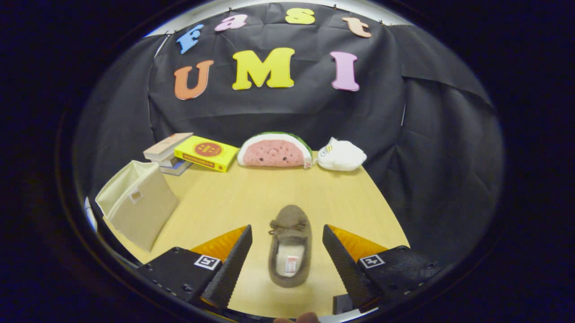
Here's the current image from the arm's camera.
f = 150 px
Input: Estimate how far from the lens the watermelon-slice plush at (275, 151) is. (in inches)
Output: That's 21.9 inches.
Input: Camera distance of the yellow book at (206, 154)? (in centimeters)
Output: 55.3 centimeters, roughly.
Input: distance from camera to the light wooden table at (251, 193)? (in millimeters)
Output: Close to 450 millimeters.
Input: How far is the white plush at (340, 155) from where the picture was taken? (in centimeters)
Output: Looks like 53.1 centimeters.
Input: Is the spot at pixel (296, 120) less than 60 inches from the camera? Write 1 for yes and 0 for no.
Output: 1
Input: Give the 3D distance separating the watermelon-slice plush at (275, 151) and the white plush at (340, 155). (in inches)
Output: About 9.9 inches apart.
